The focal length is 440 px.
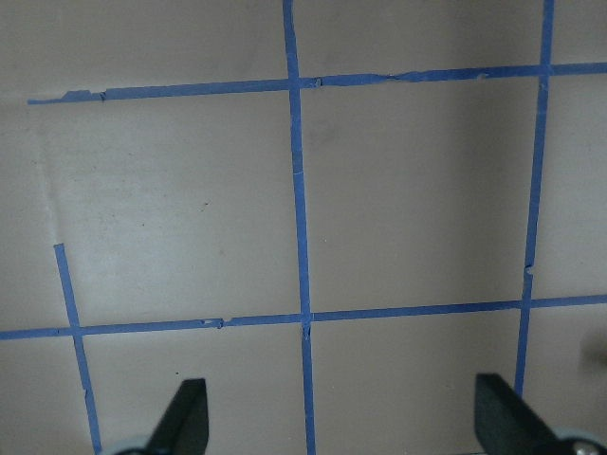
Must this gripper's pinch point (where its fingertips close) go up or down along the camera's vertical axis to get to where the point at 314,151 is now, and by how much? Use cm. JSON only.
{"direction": "up", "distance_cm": 13.3}

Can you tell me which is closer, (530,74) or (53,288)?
(530,74)

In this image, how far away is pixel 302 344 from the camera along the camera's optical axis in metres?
0.485

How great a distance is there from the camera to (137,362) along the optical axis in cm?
48.5

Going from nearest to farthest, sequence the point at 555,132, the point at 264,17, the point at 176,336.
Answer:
the point at 264,17 → the point at 555,132 → the point at 176,336

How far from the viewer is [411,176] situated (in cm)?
44.1

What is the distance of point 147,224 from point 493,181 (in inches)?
13.85

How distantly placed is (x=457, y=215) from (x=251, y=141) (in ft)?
0.726

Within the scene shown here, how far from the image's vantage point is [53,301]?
465 mm

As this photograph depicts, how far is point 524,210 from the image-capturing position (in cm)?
45.3

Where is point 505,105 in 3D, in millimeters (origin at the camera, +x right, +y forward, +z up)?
(194, 426, 118)

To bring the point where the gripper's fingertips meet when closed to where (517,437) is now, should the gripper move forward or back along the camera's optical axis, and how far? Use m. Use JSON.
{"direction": "back", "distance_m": 0.045}

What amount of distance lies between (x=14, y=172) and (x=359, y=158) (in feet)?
1.110

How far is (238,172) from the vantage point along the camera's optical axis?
43.6 centimetres

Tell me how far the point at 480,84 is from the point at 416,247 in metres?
0.170

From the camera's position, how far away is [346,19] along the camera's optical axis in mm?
403

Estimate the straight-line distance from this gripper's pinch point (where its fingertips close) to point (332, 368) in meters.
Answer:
0.348

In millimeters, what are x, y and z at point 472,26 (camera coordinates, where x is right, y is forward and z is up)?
(155, 407, 186)

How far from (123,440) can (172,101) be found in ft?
1.269

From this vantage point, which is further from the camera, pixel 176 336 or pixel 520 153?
pixel 176 336

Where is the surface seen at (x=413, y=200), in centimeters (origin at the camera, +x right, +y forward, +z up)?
(10.9, 44.7, 2.7)

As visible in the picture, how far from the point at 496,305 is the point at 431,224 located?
0.397ft

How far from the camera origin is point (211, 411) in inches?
19.82

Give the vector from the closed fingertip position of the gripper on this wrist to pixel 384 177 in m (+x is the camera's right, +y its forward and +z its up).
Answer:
(0.067, 0.281, 0.107)

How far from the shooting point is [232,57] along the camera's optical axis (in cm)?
40.8

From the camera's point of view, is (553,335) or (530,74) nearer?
(530,74)

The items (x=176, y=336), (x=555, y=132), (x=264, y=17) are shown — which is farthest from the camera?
(x=176, y=336)
